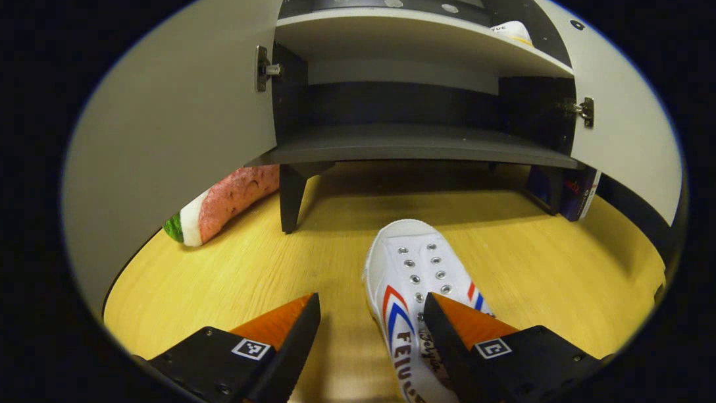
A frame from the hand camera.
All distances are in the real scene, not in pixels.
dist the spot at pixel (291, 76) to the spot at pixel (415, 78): 25 centimeters
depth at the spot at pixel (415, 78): 35 centimeters
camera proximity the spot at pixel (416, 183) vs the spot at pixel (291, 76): the spot at pixel (291, 76)
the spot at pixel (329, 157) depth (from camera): 20 centimeters
